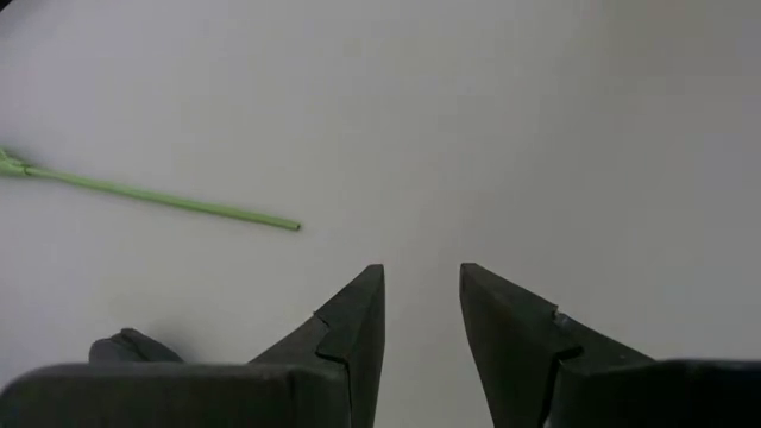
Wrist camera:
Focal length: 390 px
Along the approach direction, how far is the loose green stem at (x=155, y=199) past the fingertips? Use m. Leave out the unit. 0.127
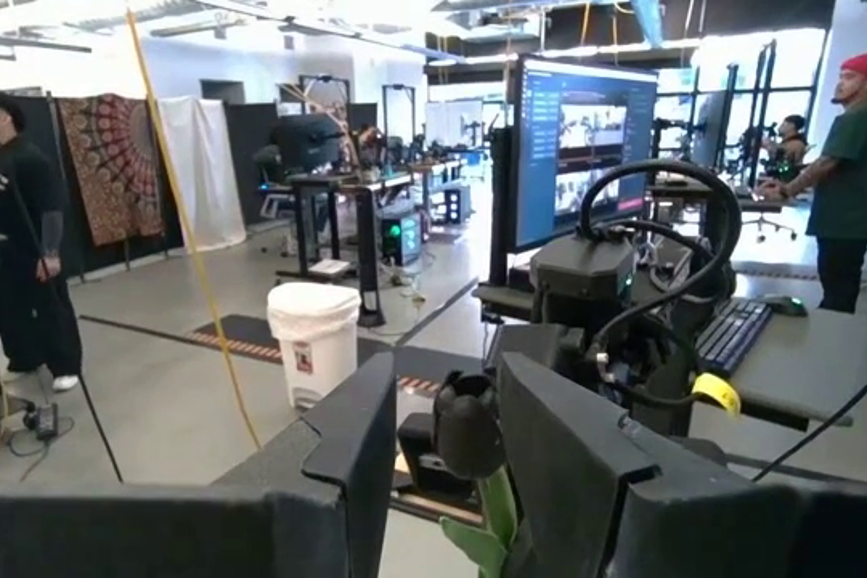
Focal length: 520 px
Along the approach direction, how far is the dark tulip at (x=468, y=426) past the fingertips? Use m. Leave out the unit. 0.090
